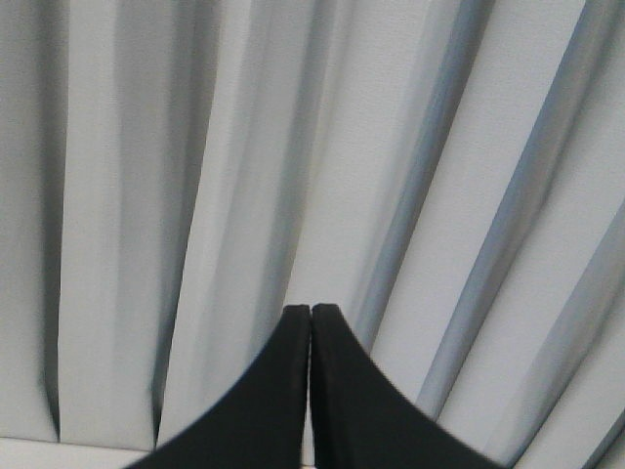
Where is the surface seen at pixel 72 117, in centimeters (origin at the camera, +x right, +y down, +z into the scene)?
(-20.4, -9.1, 41.7)

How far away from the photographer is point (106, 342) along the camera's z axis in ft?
1.750

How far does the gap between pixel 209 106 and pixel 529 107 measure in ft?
0.937

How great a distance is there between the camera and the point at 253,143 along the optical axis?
17.38 inches

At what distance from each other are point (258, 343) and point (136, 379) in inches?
5.86

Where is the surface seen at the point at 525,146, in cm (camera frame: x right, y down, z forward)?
(19.3, -6.9, 43.3)

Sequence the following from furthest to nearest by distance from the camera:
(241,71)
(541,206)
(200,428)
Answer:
1. (541,206)
2. (241,71)
3. (200,428)

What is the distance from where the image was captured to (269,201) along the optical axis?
0.485 m

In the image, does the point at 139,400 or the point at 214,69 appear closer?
the point at 214,69

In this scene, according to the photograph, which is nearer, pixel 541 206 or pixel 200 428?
pixel 200 428

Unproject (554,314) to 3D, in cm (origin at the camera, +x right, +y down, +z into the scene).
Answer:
(26.2, 9.7, 52.0)

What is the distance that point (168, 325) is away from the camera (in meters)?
0.567

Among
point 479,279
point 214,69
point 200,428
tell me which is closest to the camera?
point 200,428

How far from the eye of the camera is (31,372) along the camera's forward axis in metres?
0.565

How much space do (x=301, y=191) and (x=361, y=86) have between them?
0.129 m

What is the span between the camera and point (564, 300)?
511 mm

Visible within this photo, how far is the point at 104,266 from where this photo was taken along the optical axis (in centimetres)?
48.2

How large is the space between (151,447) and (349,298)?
1.181 feet

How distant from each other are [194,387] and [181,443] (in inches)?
21.81

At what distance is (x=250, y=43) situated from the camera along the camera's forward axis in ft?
1.296

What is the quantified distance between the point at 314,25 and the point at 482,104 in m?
0.160

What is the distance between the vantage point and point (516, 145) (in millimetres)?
426

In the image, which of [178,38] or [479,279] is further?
[479,279]
